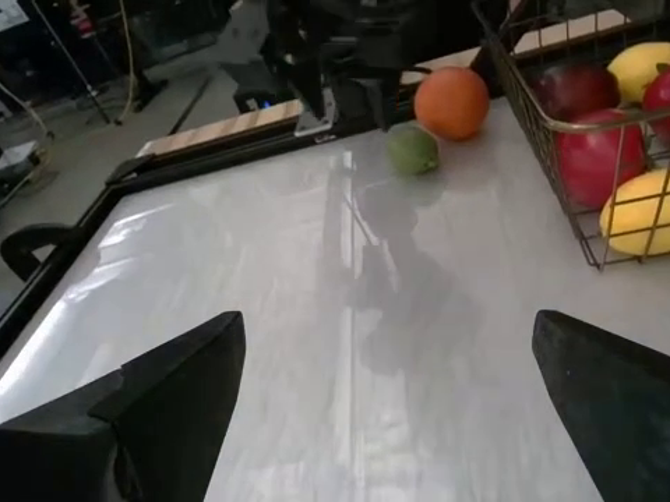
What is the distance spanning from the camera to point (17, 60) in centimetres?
408.9

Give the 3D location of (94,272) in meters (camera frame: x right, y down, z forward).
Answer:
(-0.270, 0.024, 0.512)

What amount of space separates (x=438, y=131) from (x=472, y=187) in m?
0.084

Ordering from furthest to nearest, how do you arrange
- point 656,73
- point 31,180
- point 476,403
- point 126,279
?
point 31,180, point 126,279, point 656,73, point 476,403

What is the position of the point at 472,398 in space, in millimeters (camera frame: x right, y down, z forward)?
(80, 86, 259)

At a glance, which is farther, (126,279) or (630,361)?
(126,279)

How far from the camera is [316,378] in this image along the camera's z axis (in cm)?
30.6

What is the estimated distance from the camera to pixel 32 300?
1.612 ft

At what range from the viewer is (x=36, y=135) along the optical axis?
420.5 centimetres

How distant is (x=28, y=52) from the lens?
13.338ft

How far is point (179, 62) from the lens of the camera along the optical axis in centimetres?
423.8

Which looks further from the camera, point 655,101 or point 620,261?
point 655,101

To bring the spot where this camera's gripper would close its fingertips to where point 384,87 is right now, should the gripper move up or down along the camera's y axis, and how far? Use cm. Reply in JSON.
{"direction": "up", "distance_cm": 14.0}

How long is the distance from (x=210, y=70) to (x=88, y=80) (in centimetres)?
110.1

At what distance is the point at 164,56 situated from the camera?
4.117 meters

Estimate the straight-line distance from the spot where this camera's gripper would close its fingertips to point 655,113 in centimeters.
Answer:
18.3

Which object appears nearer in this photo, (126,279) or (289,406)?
(289,406)

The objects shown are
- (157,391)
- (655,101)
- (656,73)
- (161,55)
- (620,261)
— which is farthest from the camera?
(161,55)

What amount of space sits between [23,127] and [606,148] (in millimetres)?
5278

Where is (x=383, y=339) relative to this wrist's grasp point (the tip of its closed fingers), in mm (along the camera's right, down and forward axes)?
(20, 42, 204)

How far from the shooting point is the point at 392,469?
9.62 inches

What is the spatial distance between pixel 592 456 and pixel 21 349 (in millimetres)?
508

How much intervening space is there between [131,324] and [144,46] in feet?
14.183

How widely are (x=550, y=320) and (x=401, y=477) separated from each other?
0.177 meters

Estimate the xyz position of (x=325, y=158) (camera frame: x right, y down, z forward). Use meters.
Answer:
(-0.010, -0.110, 0.541)

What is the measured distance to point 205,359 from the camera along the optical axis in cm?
8.4

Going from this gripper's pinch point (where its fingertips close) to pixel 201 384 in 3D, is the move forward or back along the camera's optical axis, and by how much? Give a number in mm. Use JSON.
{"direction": "back", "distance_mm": 27}
